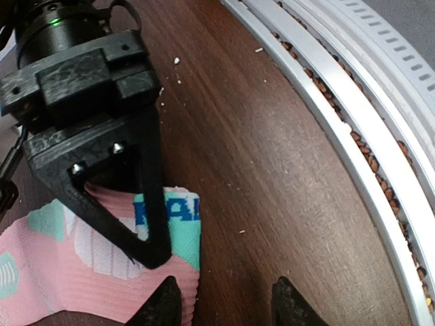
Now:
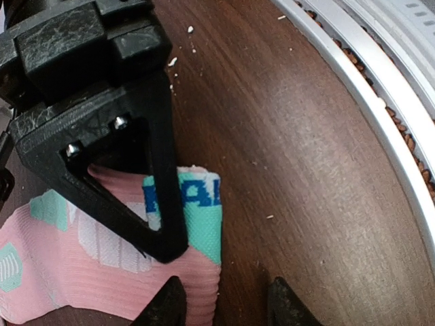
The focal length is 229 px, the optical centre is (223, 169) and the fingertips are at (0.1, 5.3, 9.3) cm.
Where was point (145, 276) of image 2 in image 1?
[133, 282]
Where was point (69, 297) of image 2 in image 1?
[65, 302]
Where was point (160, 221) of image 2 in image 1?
[148, 232]
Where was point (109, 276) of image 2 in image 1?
[101, 282]
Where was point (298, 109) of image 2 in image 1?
[268, 137]
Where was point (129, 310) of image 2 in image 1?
[120, 313]
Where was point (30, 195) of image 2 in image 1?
[29, 208]
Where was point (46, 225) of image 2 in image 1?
[44, 236]
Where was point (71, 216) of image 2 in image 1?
[68, 229]
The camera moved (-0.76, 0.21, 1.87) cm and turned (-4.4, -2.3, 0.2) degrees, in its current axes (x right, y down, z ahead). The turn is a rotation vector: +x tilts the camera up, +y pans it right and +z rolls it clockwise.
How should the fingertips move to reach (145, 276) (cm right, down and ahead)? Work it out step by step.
Match in image 1: (133, 282)
Lens distortion: too large to triangulate
Depth by eye ≈ 10.8 cm
Right of the camera ≈ -4.2 cm
Down from the camera ≈ 5.7 cm
From the fingertips = (right, down, depth) - fingertips = (-4.2, 5.7, 10.8) - (0.1, 5.3, 9.3) = (-4.3, 0.4, 1.5) cm
Is that point where the fingertips would close? maybe
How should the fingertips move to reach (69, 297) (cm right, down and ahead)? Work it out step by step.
Match in image 1: (65, 302)
Lens distortion: too large to triangulate
Depth by eye ≈ 11.2 cm
Right of the camera ≈ -10.2 cm
Down from the camera ≈ 8.5 cm
From the fingertips = (right, down, depth) - fingertips = (-10.2, 8.5, 11.2) - (0.1, 5.3, 9.3) = (-10.3, 3.2, 1.9) cm
Is that point where the fingertips would close? no
